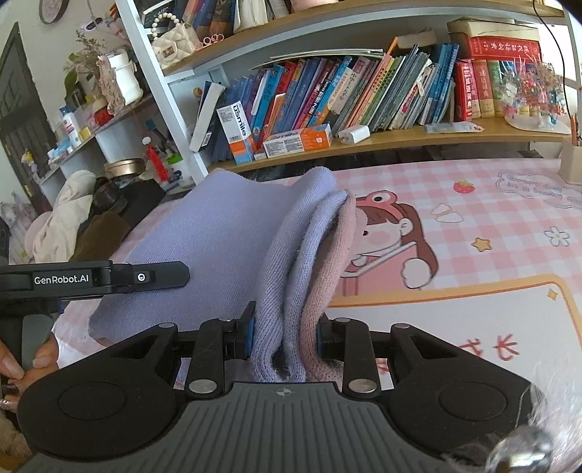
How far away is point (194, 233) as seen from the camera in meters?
0.200

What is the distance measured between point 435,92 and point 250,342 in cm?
58.9

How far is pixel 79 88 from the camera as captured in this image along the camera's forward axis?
0.843 meters

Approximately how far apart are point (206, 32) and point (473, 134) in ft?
2.013

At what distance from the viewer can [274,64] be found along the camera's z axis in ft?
1.650

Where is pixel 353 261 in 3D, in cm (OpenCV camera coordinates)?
(8.4, 2.2, 31.6)

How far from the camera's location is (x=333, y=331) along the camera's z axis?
0.096 metres

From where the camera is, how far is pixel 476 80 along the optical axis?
0.409 m

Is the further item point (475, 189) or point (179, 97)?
point (179, 97)

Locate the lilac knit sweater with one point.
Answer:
(233, 233)

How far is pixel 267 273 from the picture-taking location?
12.9cm

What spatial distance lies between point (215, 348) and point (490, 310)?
0.253m

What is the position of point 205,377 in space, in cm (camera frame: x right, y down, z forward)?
(-1.9, 3.3, 6.0)

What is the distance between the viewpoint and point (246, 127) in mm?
595

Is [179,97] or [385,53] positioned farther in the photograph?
[179,97]

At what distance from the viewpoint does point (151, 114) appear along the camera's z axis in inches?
34.92

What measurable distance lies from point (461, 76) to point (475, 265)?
0.411 metres
